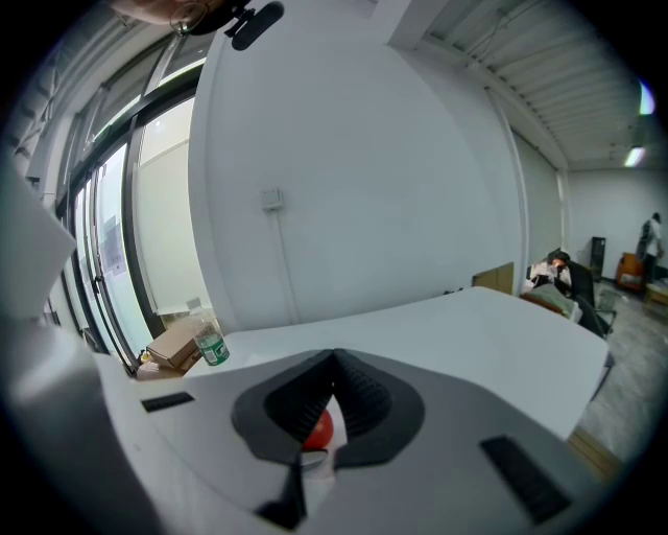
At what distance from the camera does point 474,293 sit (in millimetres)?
561

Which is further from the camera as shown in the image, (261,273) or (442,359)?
(261,273)

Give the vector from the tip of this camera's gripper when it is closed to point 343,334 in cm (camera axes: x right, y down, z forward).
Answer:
(3.2, 15.7, 37.9)

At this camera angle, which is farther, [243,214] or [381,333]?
[243,214]

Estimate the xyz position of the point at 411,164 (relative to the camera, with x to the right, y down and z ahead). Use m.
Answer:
(0.359, -0.501, 0.626)

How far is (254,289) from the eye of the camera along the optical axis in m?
0.623

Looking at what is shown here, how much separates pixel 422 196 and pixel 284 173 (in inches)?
24.82

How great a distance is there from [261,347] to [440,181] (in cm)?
108.4

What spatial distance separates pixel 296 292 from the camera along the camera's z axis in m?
0.656

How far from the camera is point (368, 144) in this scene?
1.900 feet

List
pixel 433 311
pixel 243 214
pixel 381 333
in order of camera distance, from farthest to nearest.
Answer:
1. pixel 243 214
2. pixel 433 311
3. pixel 381 333

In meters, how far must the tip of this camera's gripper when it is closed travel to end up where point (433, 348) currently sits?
0.382

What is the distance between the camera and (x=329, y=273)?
662 millimetres

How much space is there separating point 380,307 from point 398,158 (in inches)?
27.93

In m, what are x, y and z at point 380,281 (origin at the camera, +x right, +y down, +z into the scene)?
(0.203, 0.054, 0.706)

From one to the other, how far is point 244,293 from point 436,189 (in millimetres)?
1037

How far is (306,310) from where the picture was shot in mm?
678

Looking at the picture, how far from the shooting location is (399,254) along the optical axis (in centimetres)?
69.8

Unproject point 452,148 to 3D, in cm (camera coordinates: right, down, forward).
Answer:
(66.0, -68.7, 64.1)

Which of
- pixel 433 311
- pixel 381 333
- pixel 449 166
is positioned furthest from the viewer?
pixel 449 166

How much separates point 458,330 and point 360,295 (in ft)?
1.358

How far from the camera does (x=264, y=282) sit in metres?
0.625

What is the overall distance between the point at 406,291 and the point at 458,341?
16.08 inches

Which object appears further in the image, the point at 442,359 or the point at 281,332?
the point at 281,332

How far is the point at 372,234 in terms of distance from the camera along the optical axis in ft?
2.165

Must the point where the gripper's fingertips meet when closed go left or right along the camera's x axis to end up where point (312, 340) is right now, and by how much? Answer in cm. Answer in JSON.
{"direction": "left", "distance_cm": 6.9}

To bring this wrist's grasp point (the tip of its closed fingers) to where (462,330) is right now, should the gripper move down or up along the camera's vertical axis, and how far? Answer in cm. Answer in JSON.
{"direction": "down", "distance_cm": 12.6}
